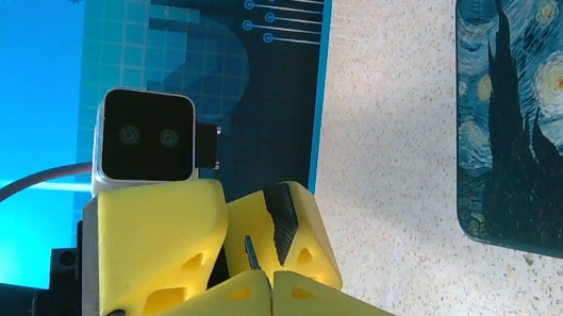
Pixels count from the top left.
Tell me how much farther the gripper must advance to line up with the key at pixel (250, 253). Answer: 3.6 centimeters or so.
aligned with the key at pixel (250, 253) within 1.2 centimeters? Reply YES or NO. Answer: NO
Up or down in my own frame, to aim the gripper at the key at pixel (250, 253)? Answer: The gripper should go down.
